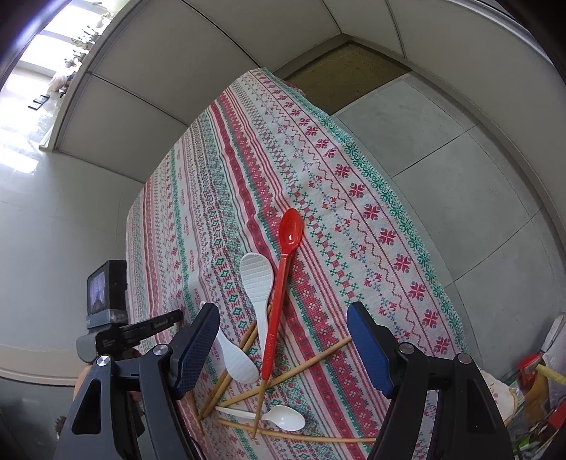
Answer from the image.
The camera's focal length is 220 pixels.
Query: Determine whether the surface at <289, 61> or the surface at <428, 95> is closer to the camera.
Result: surface at <428, 95>
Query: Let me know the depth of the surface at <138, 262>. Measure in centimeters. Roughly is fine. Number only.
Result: 46
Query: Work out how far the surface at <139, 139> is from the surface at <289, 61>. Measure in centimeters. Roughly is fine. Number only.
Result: 75
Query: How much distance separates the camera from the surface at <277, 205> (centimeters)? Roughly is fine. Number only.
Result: 25
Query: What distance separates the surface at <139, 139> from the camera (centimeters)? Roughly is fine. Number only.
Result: 73
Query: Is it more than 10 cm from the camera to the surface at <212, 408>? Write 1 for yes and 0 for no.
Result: 1
